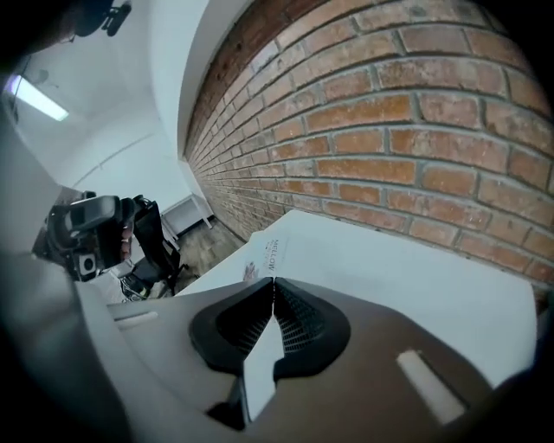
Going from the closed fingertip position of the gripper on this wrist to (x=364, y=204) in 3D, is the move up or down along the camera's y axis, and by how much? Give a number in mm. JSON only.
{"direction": "up", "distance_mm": 85}

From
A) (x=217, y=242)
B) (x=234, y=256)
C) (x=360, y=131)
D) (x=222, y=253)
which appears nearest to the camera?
(x=360, y=131)

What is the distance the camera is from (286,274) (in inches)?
10.68

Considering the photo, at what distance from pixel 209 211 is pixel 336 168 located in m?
2.75

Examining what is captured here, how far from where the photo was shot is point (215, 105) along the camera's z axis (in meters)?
0.50

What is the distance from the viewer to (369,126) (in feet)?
0.62

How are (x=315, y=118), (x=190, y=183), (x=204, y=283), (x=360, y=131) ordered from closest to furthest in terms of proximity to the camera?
(x=360, y=131)
(x=315, y=118)
(x=204, y=283)
(x=190, y=183)

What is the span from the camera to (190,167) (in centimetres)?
213.0

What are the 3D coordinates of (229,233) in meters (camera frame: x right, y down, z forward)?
(-0.751, 0.257, 2.060)

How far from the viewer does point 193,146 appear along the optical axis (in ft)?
3.88

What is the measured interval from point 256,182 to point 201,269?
1.55 metres

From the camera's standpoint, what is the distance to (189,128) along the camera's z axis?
97.1 centimetres

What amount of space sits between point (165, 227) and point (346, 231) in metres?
2.97

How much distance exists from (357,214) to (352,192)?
6.2 cm

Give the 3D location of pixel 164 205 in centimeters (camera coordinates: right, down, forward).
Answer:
(-211.4, -22.7, 202.5)

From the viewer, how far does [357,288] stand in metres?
0.20

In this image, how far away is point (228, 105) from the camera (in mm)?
440

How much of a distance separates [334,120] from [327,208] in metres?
0.24

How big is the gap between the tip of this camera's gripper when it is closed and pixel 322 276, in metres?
0.18

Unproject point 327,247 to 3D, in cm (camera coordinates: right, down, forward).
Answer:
(12.7, 7.4, 30.2)

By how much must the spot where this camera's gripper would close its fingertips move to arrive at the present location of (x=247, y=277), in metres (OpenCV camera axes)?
(-0.061, 0.089, 0.184)

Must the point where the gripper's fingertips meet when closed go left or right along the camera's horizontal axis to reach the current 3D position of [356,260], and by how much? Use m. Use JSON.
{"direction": "right", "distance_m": 0.179}

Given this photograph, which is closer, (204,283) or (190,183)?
(204,283)

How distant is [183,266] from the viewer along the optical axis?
1556mm

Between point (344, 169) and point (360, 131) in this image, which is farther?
point (344, 169)

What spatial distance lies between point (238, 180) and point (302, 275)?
0.67 meters

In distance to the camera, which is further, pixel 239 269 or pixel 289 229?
pixel 289 229
